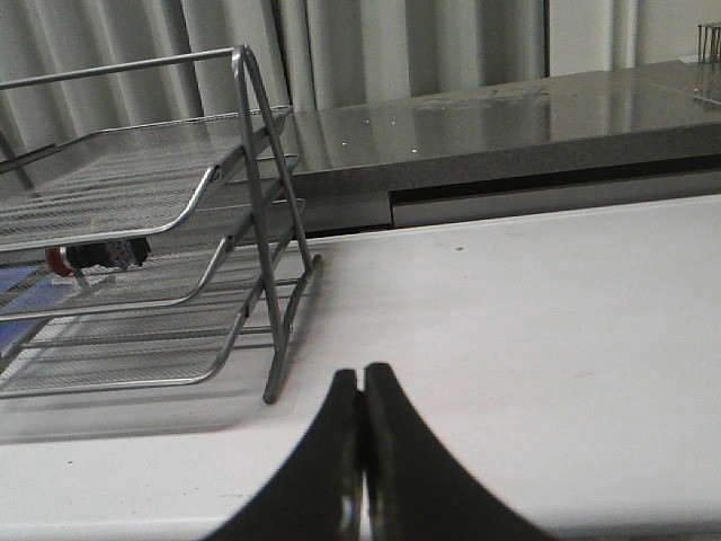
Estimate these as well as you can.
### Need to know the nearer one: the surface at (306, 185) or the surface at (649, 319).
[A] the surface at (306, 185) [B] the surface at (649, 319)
[B] the surface at (649, 319)

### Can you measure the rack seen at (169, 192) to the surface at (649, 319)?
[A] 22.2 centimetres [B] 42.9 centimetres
[B] 42.9 centimetres

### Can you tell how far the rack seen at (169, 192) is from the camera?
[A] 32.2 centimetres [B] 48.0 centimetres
[B] 48.0 centimetres

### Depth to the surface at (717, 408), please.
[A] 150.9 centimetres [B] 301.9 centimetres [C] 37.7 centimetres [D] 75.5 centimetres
[C] 37.7 centimetres

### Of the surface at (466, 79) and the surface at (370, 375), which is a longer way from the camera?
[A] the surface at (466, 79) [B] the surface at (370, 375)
[A] the surface at (466, 79)

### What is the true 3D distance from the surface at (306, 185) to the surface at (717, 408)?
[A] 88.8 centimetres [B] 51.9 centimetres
[B] 51.9 centimetres

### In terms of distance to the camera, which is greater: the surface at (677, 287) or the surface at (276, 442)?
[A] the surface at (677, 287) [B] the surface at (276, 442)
[A] the surface at (677, 287)

